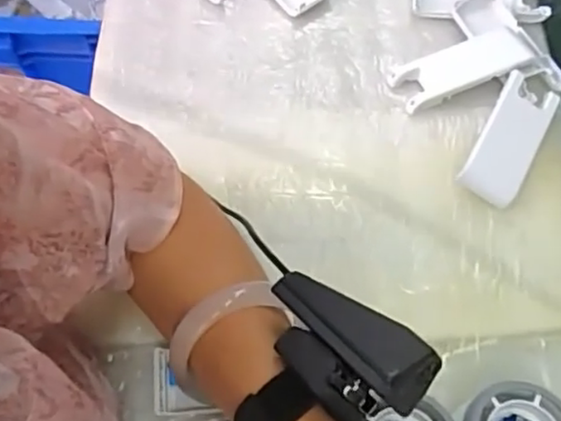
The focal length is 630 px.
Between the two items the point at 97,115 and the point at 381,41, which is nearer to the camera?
the point at 97,115

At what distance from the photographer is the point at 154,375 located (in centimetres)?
38.8

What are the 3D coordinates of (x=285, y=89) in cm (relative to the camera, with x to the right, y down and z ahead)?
(0.3, -9.3, 48.0)

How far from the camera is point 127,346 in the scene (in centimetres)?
39.9

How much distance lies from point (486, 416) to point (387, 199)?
0.15 meters

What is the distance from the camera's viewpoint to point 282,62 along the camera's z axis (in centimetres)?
49.5

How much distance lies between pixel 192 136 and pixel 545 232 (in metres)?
0.25

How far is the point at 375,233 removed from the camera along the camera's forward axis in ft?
1.42

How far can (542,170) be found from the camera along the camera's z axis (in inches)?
17.51

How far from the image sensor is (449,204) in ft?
1.43

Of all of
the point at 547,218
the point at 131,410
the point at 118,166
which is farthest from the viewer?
the point at 547,218

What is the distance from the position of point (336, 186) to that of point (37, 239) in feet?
0.77

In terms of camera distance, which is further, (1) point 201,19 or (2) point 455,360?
(1) point 201,19

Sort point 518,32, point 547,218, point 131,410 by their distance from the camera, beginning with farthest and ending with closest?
point 518,32 > point 547,218 > point 131,410

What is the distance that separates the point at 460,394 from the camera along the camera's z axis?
396mm

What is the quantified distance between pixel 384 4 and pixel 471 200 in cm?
18.9

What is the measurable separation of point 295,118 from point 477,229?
0.489 ft

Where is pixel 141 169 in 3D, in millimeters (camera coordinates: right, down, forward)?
(-71, -21, 314)

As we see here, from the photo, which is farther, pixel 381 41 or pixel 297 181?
pixel 381 41

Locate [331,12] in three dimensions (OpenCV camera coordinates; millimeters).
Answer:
(42, -163, 514)

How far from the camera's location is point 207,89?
0.48 metres

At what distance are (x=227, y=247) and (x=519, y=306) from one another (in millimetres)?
195

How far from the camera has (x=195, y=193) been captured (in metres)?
0.36
